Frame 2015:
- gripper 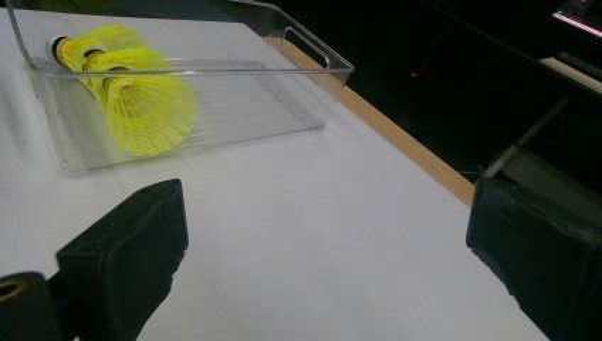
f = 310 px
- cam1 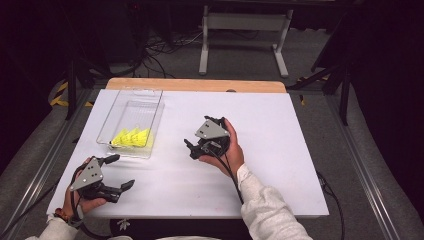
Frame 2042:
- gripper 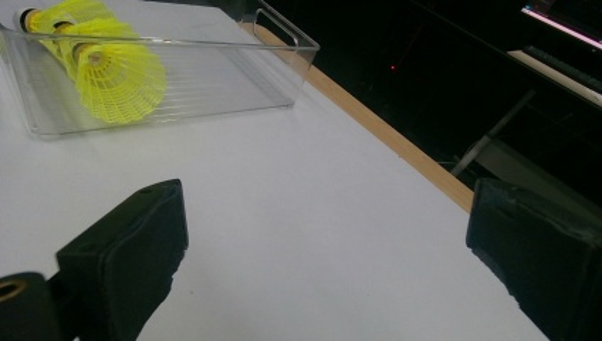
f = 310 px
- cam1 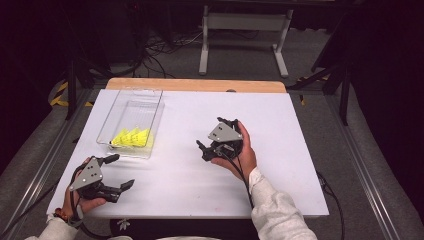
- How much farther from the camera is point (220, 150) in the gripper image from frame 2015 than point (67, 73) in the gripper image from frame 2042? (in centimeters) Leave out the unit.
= 7.7
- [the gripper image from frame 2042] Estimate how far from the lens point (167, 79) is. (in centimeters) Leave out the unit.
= 24.6
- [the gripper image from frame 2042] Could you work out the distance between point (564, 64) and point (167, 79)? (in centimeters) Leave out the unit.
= 144.2
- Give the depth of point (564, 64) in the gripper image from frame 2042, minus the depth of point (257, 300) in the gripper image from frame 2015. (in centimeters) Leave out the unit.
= 95.0
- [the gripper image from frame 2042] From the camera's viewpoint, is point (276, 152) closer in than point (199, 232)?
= nope
